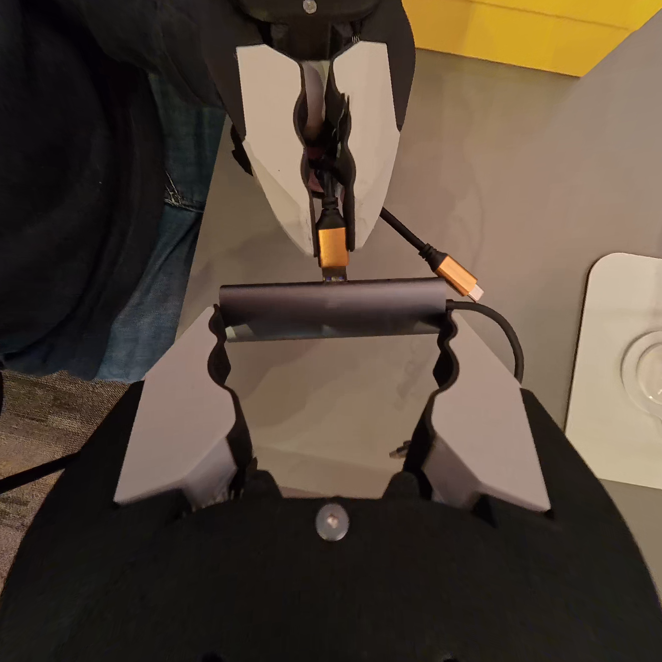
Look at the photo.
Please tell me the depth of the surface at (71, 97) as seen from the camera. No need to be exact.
about 24 cm
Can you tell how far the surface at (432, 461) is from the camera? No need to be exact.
about 7 cm
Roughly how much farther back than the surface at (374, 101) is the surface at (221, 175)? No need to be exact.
about 17 cm
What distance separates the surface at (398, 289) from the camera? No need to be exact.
about 14 cm
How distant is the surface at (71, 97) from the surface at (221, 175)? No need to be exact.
about 13 cm
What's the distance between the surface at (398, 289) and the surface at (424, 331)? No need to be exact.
about 3 cm
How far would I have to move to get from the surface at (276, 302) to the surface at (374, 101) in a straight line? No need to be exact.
about 10 cm
